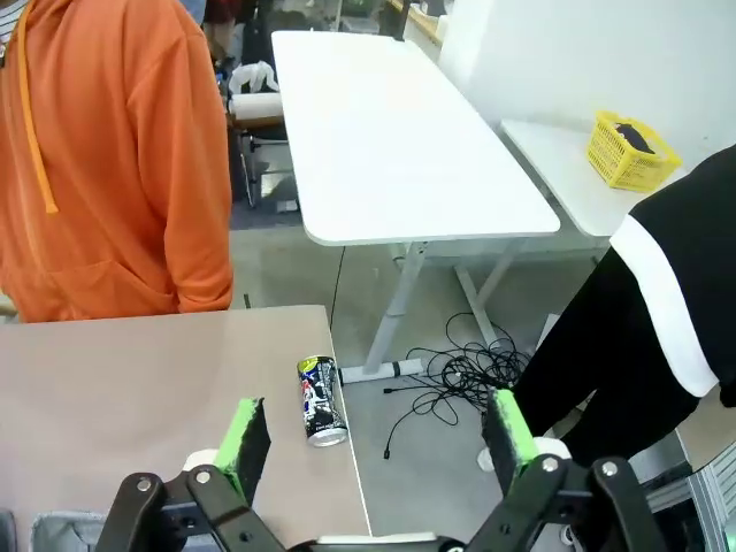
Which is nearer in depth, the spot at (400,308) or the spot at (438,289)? The spot at (400,308).
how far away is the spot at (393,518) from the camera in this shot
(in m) 1.20 m.
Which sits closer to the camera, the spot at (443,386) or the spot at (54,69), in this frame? The spot at (54,69).
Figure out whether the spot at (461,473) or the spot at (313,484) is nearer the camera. The spot at (313,484).
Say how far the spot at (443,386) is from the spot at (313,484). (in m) 1.14 m.
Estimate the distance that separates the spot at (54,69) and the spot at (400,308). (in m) 1.01 m.
